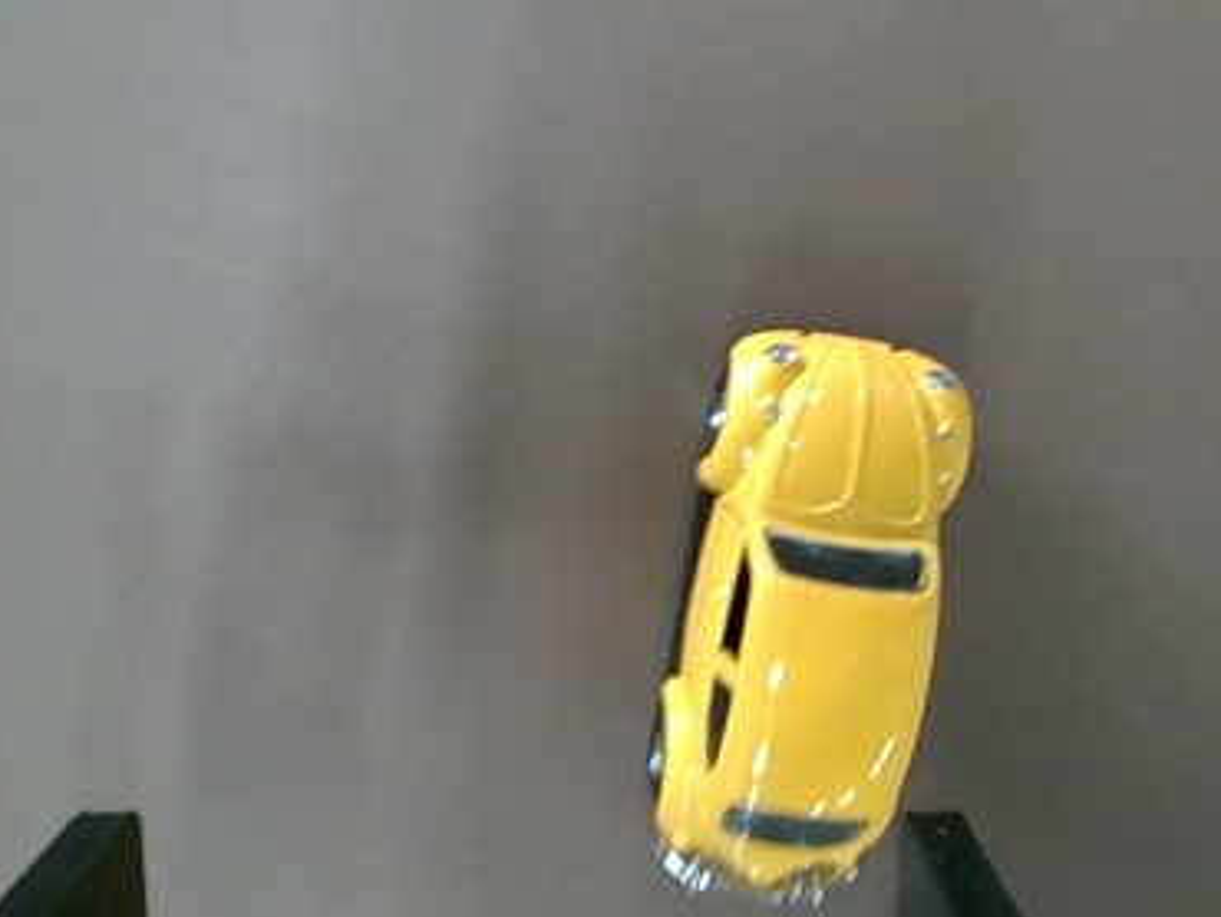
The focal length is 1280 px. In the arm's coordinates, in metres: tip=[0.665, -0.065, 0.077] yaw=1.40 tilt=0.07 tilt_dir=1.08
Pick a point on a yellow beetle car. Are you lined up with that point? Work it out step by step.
Yellow beetle car: pixel (833, 470)
Where the gripper would land: (521, 620)
Gap right in the picture: about 0.055 m
Gap up in the picture: about 0.033 m
Picture right, in the arm's axes = (cos(yaw), sin(yaw)) = (cos(1.40), sin(1.40)) = (0.170, 0.985)
Picture up, in the arm's axes = (-sin(yaw), cos(yaw)) = (-0.985, 0.170)
Move = gap right * picture right + gap up * picture up = 0.055 * (0.170, 0.985) + 0.033 * (-0.985, 0.170) = (-0.023, 0.060) m
Goal = tip + move = (0.665, -0.065) + (-0.023, 0.060) = (0.642, -0.005) m
Length of the move = sqrt((-0.023)^2 + 0.060^2) = 0.064 m
Lined up (within 0.02 m)? 0.064 >= 0.02, so no
